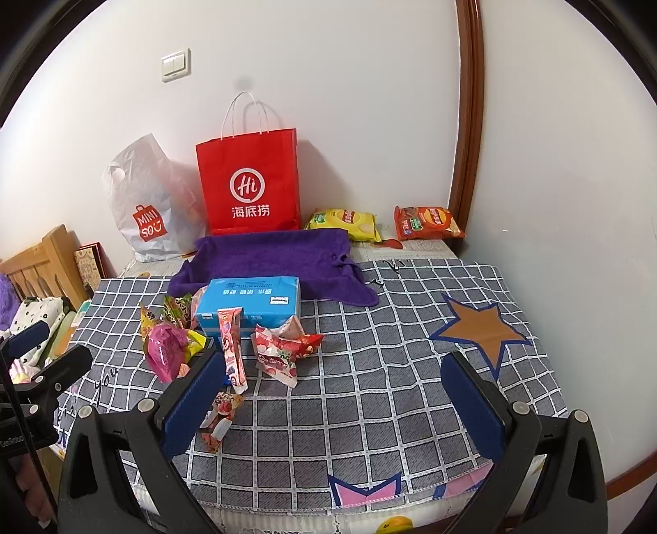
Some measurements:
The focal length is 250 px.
I want the one farther from the camera, the surface at [153, 334] or the surface at [160, 163]. The surface at [160, 163]
the surface at [498, 271] or the surface at [441, 420] nearer to camera The surface at [441, 420]
Depth estimate for the surface at [531, 392], please. (in cm) 26.1 centimeters
Which one is less deep in the scene, the surface at [189, 310] or the surface at [238, 159]? The surface at [189, 310]
I need the actual distance from the surface at [238, 159] to the surface at [531, 392], not the on-screen one. (in cm) 70.2 centimeters
